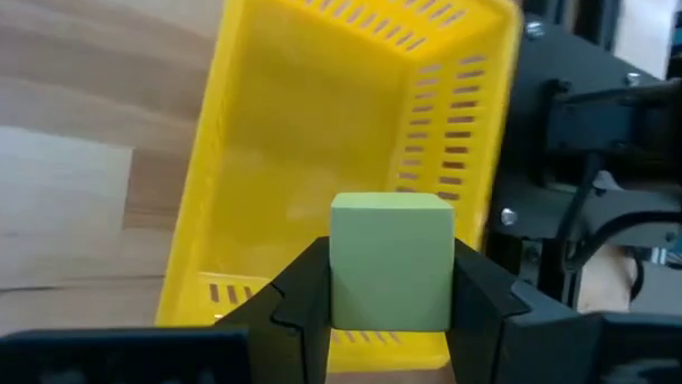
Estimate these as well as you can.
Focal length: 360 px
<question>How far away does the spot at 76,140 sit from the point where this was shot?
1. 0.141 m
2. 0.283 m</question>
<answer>1.</answer>
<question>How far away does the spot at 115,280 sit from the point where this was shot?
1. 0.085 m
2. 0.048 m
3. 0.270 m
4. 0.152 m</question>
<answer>4.</answer>
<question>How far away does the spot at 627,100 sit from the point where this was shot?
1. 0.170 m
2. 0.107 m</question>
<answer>1.</answer>
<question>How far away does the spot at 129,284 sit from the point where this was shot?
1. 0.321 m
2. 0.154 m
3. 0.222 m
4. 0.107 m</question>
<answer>2.</answer>
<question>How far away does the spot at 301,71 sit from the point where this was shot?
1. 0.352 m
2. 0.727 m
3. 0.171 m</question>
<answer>3.</answer>
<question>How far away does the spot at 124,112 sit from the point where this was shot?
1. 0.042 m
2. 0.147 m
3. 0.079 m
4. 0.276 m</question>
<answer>2.</answer>
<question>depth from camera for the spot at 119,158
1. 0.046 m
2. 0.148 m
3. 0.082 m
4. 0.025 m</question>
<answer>2.</answer>
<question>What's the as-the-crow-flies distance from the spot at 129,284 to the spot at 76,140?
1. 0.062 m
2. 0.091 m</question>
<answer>1.</answer>
